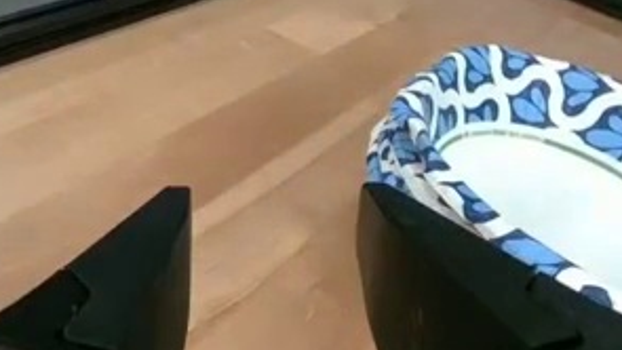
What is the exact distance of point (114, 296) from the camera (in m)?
0.069

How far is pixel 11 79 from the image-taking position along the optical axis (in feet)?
1.119

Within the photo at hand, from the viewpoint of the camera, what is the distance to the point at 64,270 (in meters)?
0.074

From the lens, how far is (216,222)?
0.993 ft

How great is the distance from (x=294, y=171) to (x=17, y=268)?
5.73 inches

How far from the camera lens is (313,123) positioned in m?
0.389

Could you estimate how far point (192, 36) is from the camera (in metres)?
0.428

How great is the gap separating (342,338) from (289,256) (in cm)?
4.3

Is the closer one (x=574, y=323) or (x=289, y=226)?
(x=574, y=323)

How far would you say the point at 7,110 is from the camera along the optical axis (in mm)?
320

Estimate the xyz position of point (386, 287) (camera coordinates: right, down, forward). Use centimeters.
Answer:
(1.0, 1.5, 9.4)

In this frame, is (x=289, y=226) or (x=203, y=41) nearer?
(x=289, y=226)

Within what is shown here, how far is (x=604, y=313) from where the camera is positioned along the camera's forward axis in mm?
71

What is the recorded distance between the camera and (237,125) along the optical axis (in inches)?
14.40

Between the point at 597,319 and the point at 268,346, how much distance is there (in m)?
0.201

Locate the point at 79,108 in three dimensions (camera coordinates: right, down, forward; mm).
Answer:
(-120, -34, 338)

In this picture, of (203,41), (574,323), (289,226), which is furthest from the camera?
(203,41)

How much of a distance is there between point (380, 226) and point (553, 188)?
279 mm

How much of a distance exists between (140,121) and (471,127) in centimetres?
16.5

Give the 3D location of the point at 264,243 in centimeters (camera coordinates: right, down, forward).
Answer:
(-2.1, 2.9, 30.2)

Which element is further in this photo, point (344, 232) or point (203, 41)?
point (203, 41)

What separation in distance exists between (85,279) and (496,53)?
0.306 m

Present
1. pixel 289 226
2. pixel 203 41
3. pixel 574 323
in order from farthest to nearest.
1. pixel 203 41
2. pixel 289 226
3. pixel 574 323
